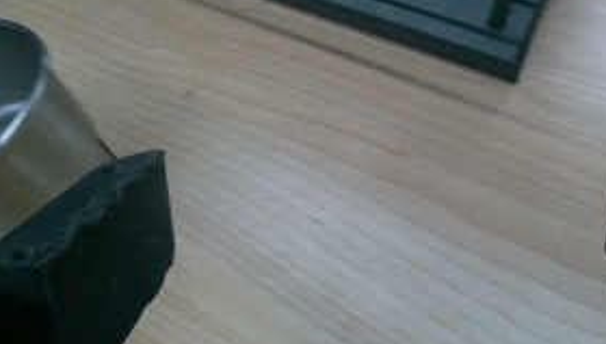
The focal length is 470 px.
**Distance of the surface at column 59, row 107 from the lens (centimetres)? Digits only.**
15.1

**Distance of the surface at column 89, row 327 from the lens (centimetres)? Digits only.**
7.1

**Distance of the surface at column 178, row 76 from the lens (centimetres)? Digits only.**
25.9

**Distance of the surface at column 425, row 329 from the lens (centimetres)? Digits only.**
17.1

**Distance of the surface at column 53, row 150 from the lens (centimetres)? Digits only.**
15.0

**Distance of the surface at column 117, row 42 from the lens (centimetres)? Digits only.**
28.2

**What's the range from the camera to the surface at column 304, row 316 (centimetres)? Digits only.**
18.1

